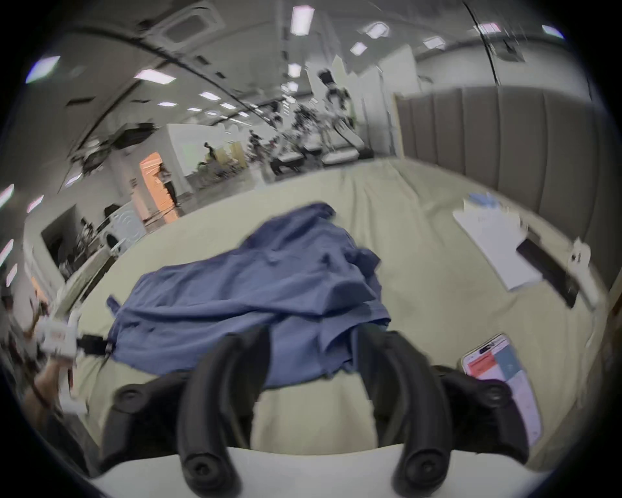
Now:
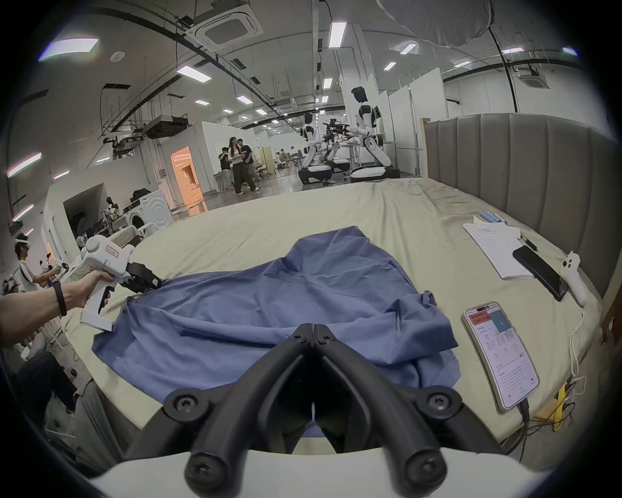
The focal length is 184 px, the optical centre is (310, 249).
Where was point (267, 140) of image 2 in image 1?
[237, 134]
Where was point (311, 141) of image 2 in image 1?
[280, 130]
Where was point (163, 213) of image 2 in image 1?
[135, 226]
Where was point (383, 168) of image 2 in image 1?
[355, 150]
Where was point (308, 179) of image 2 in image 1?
[279, 168]
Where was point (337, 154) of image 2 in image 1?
[308, 140]
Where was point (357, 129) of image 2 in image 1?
[325, 113]
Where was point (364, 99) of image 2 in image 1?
[330, 81]
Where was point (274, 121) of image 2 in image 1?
[243, 113]
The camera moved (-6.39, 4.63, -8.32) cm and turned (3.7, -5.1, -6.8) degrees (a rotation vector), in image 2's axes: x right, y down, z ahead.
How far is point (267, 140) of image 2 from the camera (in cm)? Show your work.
Same point in image 1: (237, 134)
Lens distortion: too large to triangulate
Depth by eye ≈ 704.7 cm
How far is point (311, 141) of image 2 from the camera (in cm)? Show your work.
Same point in image 1: (280, 130)
Lens distortion: too large to triangulate
Depth by eye ≈ 341.1 cm
